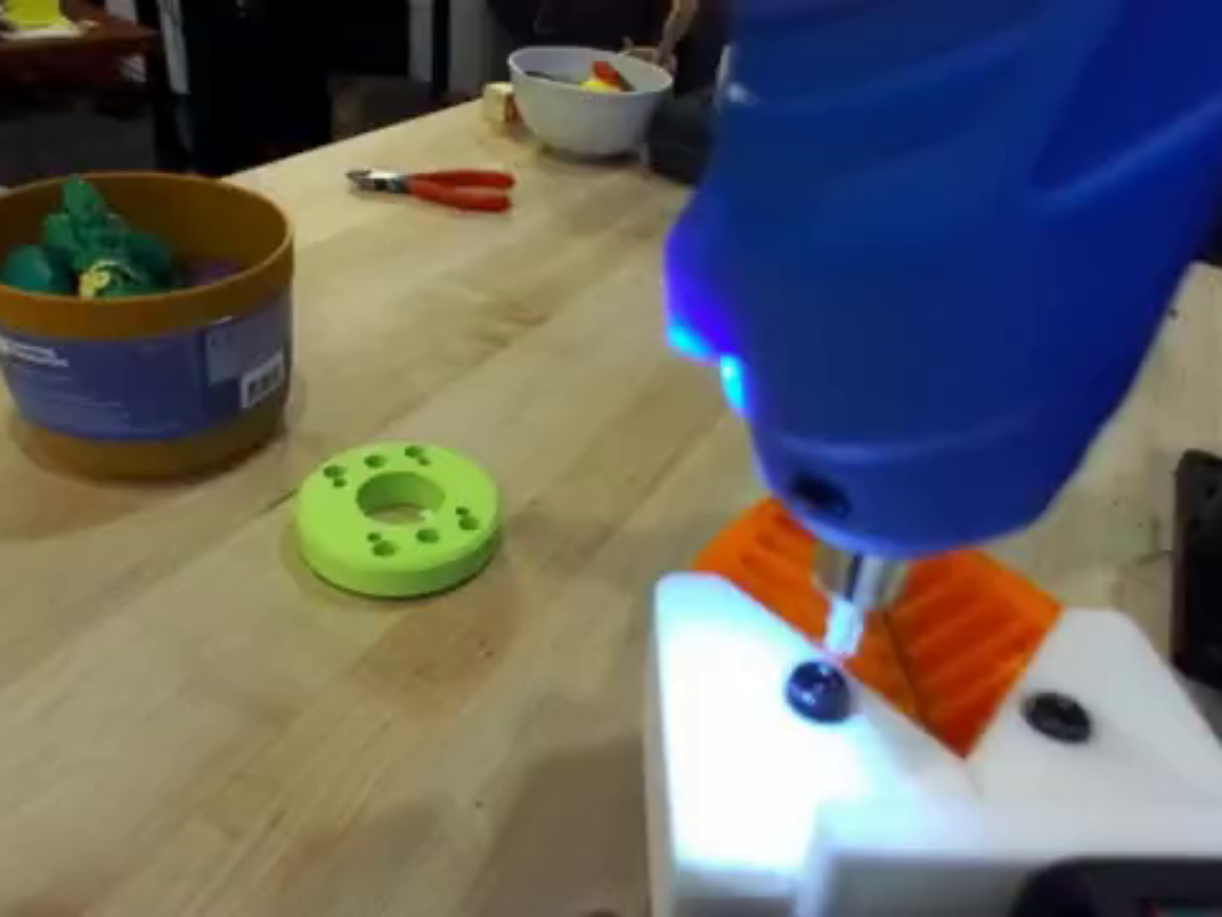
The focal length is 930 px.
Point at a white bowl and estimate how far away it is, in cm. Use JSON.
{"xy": [579, 95], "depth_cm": 80.0}
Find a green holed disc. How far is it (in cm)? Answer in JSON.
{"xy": [395, 518], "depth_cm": 42.0}
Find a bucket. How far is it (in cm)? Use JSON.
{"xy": [126, 322], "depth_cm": 36.5}
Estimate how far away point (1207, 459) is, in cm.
54.0
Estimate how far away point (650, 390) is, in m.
0.55
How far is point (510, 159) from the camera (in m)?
0.85
